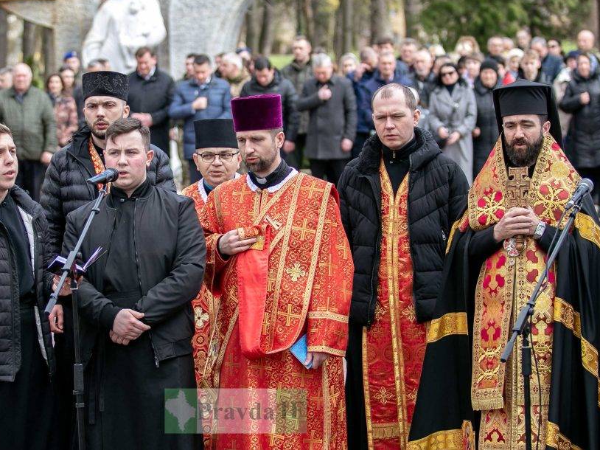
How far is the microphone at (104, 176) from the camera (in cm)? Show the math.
Edges: (91, 183), (117, 171)
Physical span across the line of sight ≈ 13.5 cm
Apparent span = √((117 − 91)² + (183 − 171)²) = 29 px
Focal length ≈ 1110 px
Depth = focal length × physical span ÷ apparent span = 1110 × 13.5 ÷ 29 = 516.7 cm
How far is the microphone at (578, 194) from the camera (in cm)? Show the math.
Edges: (585, 178), (567, 210)
Physical span across the line of sight ≈ 16.2 cm
Apparent span = √((585 − 567)² + (210 − 178)²) = 37 px
Depth = focal length × physical span ÷ apparent span = 1110 × 16.2 ÷ 37 = 486.0 cm
